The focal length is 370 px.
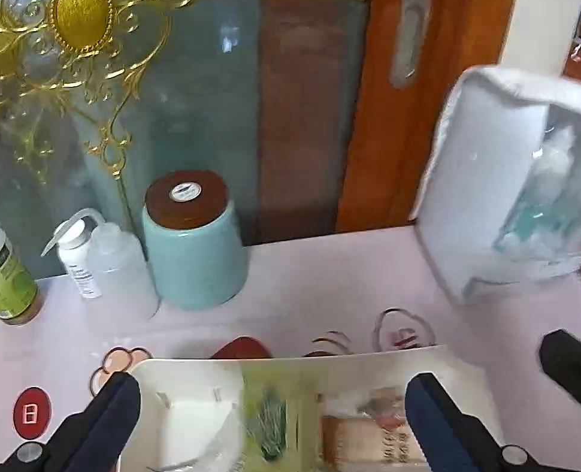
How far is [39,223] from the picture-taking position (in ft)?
1.395

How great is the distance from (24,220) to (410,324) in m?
0.533

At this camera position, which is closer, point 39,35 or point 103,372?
point 39,35

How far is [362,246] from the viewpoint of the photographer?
20.58 inches

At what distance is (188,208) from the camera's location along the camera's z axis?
0.354 m

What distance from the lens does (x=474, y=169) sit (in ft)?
1.204

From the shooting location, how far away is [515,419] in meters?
0.339

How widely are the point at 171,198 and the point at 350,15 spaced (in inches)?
11.11

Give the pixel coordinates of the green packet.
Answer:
[278, 427]

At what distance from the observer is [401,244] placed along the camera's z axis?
20.98 inches

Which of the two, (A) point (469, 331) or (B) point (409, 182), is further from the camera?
(B) point (409, 182)

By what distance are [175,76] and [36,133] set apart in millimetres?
180

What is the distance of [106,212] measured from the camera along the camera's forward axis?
1.464ft

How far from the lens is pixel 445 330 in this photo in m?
0.428

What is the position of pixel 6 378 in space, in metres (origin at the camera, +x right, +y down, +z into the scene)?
(-0.344, 0.164, 0.324)

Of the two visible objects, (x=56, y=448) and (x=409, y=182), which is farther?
(x=409, y=182)

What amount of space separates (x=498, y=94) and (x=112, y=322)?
49.9 cm

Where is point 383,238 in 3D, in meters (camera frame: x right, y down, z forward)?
(0.139, 0.001, 0.540)
